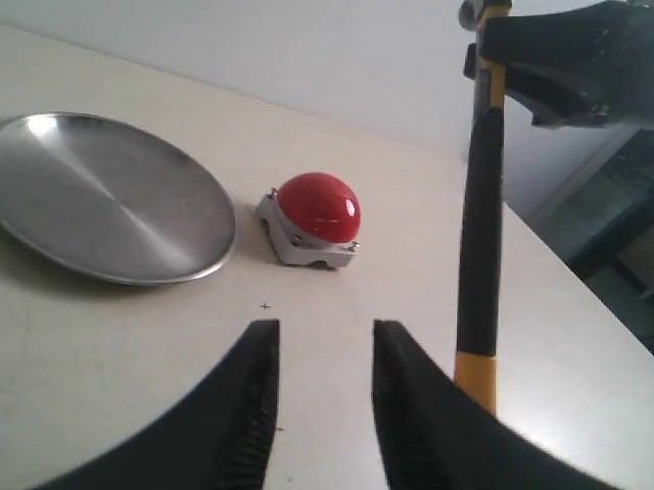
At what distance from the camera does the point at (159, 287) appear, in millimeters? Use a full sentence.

Looking through the camera, the point at (159, 287) is about 373 millimetres away.

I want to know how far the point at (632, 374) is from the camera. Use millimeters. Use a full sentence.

In this image, the depth of the point at (632, 374) is roughly 729 millimetres.

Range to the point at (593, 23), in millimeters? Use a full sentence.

The z-distance from the camera to the point at (593, 23) is 198 millimetres.

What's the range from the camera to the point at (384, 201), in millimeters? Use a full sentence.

Relative to the camera, the point at (384, 201) sits at a depth of 715 millimetres.

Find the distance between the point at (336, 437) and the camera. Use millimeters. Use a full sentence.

The point at (336, 437) lies at roughly 360 millimetres from the camera.

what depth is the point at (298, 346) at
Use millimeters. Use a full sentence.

The camera's distance to the point at (298, 346) comes out to 405 millimetres.

